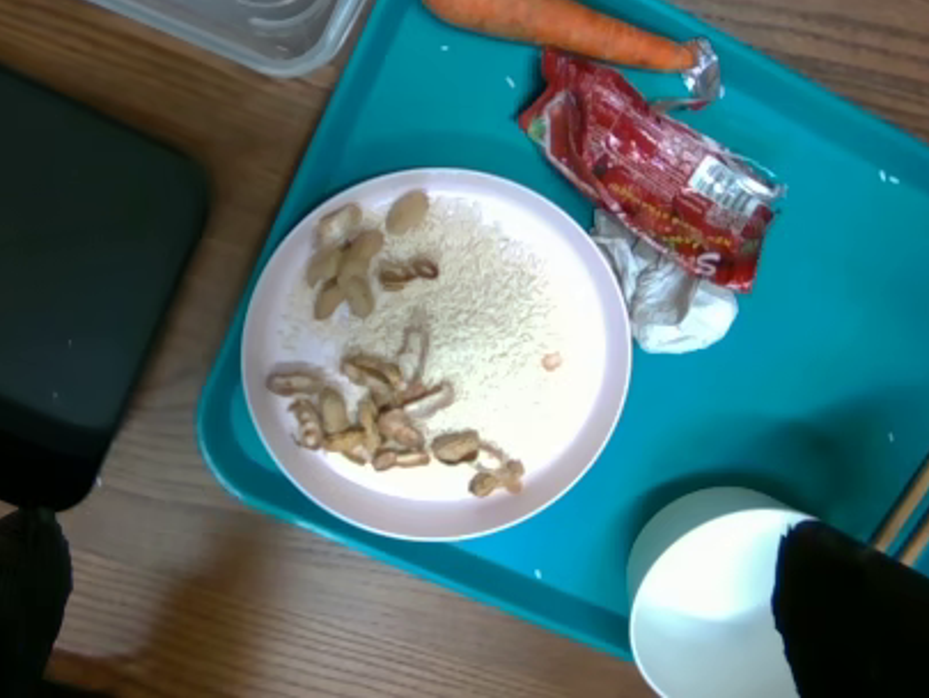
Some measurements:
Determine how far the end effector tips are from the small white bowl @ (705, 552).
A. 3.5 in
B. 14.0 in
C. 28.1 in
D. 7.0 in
B
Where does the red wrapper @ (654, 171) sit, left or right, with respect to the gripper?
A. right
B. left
A
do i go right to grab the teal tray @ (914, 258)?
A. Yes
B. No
A
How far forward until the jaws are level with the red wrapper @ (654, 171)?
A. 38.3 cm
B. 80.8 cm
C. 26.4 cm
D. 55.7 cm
C
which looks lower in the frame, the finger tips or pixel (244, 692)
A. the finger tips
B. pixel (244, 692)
B
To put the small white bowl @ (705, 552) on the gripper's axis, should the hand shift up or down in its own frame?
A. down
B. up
A
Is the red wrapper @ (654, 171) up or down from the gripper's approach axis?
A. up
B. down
B
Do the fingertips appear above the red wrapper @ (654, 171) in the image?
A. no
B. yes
A
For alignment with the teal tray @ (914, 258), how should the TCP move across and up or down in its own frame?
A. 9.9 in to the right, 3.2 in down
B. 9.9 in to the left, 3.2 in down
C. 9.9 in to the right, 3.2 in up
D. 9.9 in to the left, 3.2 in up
A
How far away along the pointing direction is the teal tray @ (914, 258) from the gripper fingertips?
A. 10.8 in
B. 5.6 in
A
